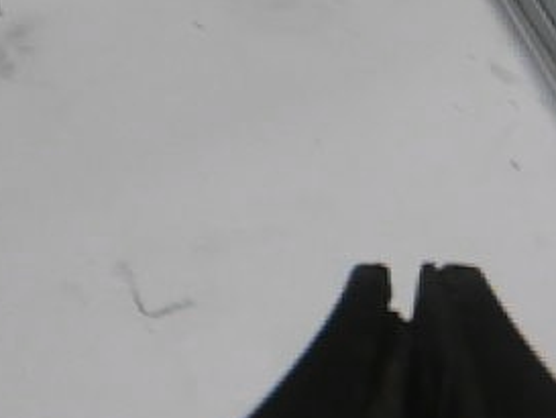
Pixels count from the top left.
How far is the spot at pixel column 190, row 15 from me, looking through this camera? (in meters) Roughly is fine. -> 0.48 m
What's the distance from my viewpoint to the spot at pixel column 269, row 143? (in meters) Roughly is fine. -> 0.45 m
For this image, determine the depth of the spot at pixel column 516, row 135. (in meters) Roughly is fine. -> 0.43 m
